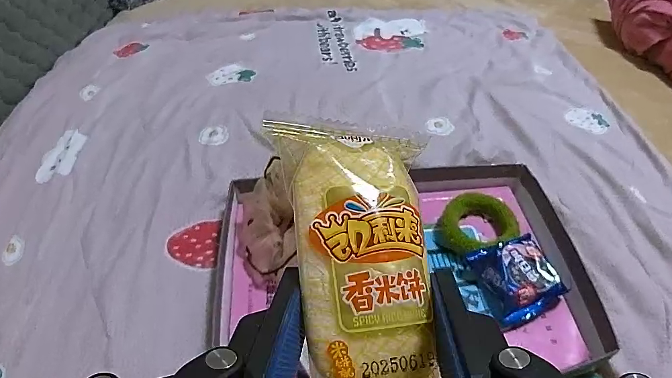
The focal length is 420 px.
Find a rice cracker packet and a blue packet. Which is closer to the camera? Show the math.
Rice cracker packet: pixel (362, 252), depth ~ 11.0 cm
Blue packet: pixel (514, 270), depth ~ 32.1 cm
Compare the depths: 11.0 < 32.1
Closer to the camera: rice cracker packet
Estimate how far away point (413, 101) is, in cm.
53.8
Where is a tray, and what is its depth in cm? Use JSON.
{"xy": [574, 338], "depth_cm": 29.9}
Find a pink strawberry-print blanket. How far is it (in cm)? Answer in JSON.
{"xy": [67, 262], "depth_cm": 31.1}
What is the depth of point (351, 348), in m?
0.100
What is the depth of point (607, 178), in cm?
44.9
